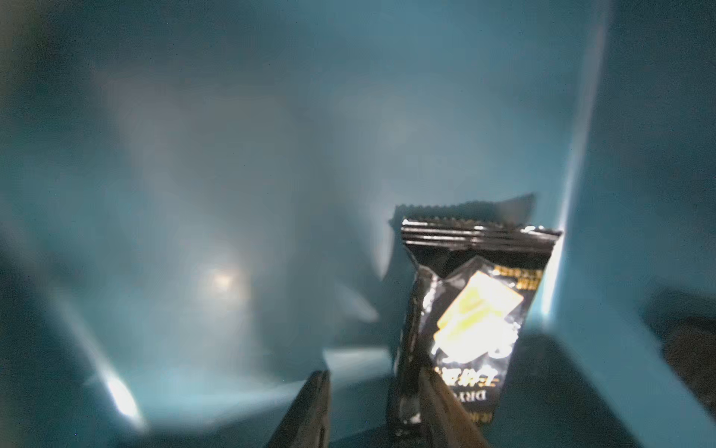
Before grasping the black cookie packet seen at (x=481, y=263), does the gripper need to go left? Nope
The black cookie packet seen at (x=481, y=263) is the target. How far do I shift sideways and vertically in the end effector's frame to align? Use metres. Right 0.041 m / up 0.040 m
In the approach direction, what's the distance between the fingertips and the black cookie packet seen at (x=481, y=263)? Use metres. 0.012 m
